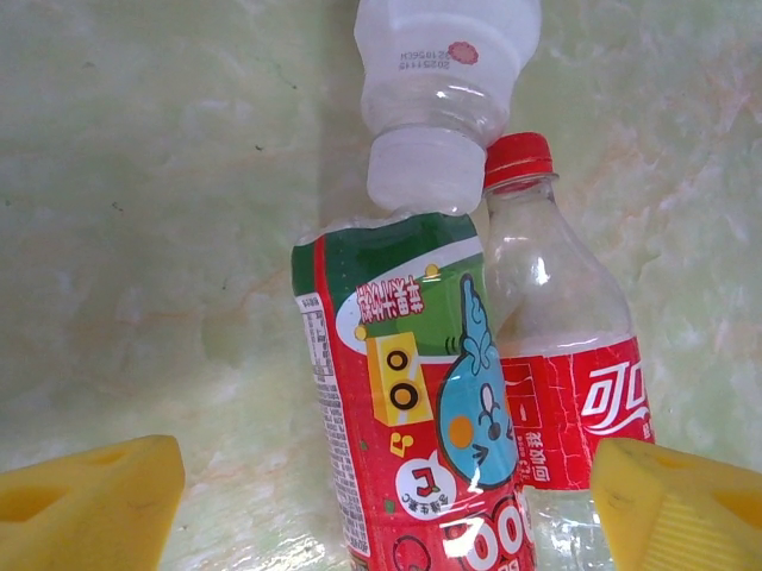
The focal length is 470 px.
For someone standing behind the camera and looking the same way, is the red-label bottle seen at <572, 394> to their right or left?
A. right B. left

A. right

Suppose the picture is spun 180°: on which side of the red-label bottle seen at <572, 394> does the white-capped bottle seen at <441, 83> land, left or right?
A. right B. left

A. right

